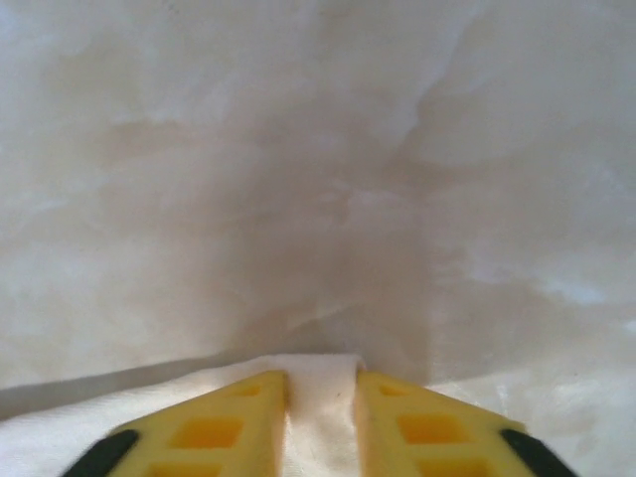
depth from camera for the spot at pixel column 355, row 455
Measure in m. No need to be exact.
0.10 metres

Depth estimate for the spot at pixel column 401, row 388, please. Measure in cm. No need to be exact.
8 centimetres

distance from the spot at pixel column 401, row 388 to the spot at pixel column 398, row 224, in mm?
35 millimetres

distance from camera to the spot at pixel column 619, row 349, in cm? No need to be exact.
9 centimetres

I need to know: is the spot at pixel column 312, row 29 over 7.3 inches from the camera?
no

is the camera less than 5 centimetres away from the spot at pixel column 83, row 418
no

